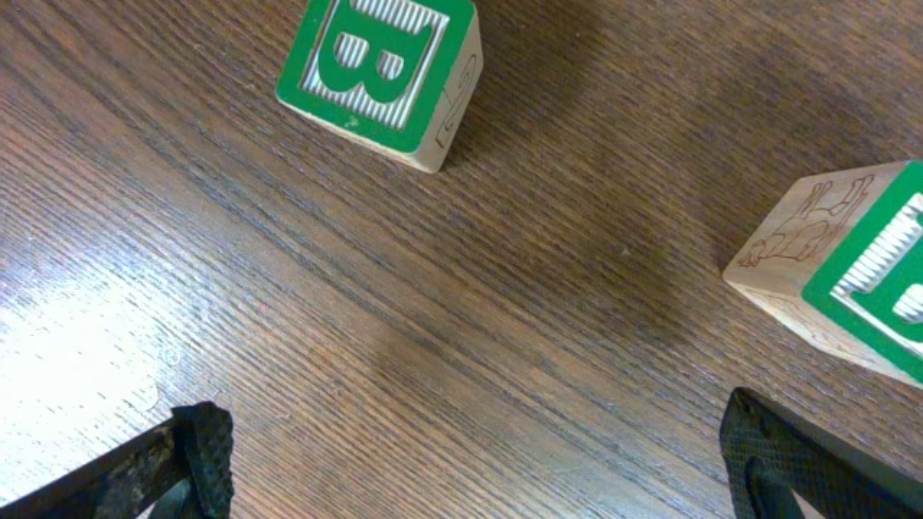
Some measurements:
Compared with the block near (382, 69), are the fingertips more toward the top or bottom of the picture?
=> bottom
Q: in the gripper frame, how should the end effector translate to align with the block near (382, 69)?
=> left 1.4 centimeters; up 6.6 centimeters
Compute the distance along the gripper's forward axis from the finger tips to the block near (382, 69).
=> roughly 2.2 centimeters
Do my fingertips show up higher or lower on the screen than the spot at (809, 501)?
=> higher
